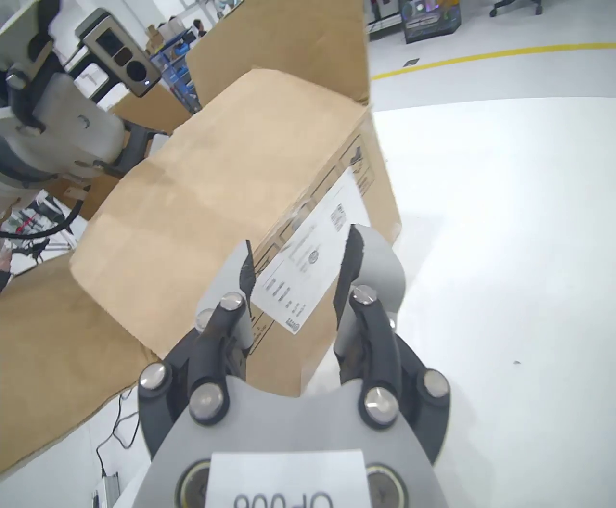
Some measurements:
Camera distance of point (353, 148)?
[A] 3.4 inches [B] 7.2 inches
[B]
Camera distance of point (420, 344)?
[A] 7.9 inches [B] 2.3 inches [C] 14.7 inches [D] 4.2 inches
[A]
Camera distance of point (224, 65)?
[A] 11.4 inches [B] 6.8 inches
[A]
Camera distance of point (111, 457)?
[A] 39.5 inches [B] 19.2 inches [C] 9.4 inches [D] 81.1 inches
[A]
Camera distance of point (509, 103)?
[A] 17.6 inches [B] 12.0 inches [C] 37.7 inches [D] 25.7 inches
[B]
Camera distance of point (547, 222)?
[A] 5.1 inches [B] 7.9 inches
[B]
